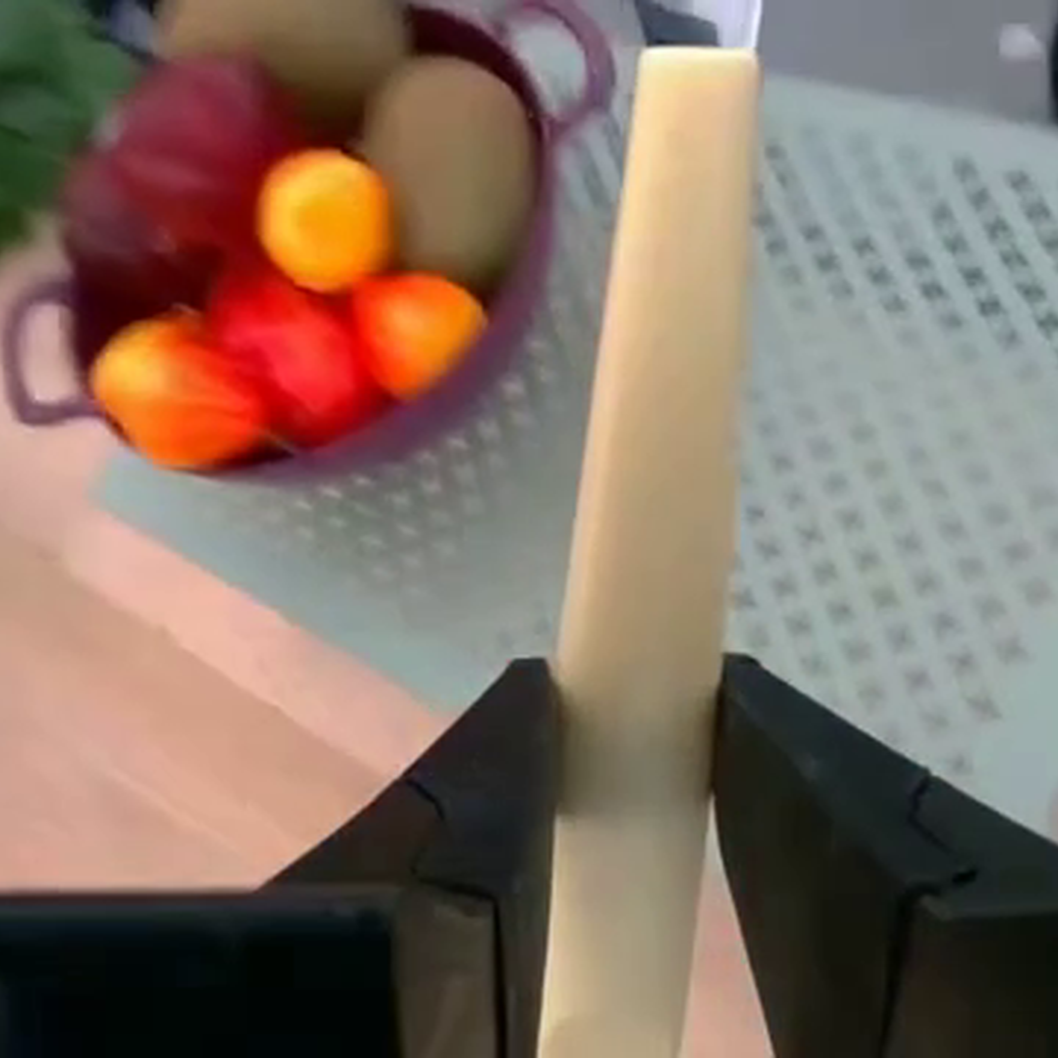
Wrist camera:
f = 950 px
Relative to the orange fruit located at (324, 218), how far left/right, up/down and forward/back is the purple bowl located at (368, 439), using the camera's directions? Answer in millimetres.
right by 8, down by 50, forward by 12
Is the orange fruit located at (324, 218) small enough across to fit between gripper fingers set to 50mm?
yes
